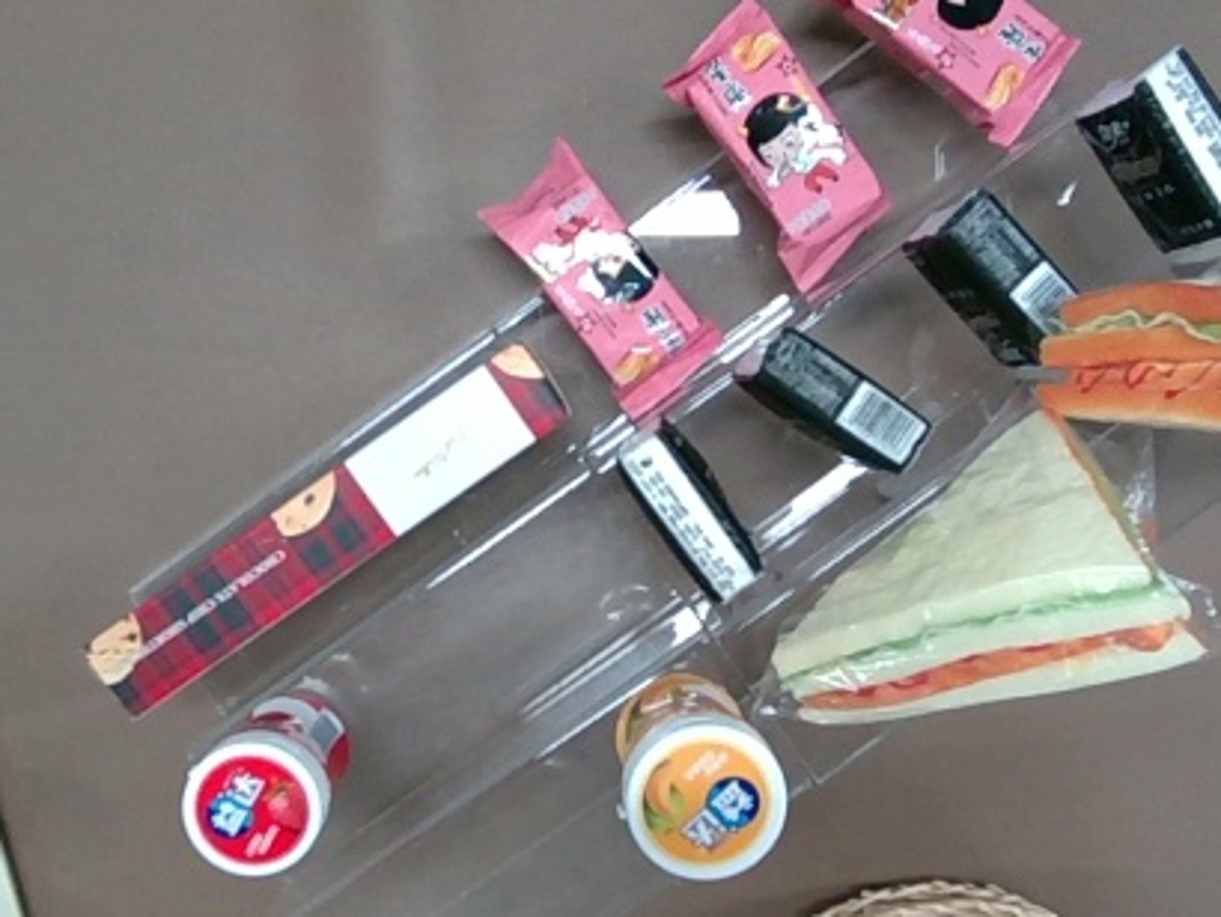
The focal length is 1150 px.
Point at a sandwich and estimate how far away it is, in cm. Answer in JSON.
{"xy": [1017, 588], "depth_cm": 37.6}
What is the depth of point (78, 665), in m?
0.615
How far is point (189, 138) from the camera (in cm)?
58.5
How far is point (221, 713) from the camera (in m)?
0.617
